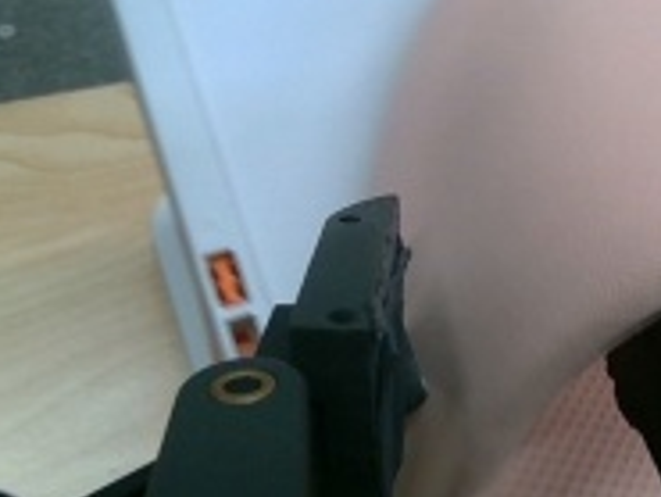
Is the surface at (276, 94) farther from the camera than the surface at (26, 284)? Reply YES or NO. NO
So how far away from us is the surface at (73, 305) in this picture? [cm] 30.4 centimetres, roughly.
Depth to the surface at (173, 377), please. [cm] Close to 30.0 centimetres.
distance from camera to the surface at (76, 5)? [cm] Approximately 111.2 centimetres.
i need the depth for the surface at (280, 463)
[cm] The camera is 6.3 centimetres from the surface at (280, 463).
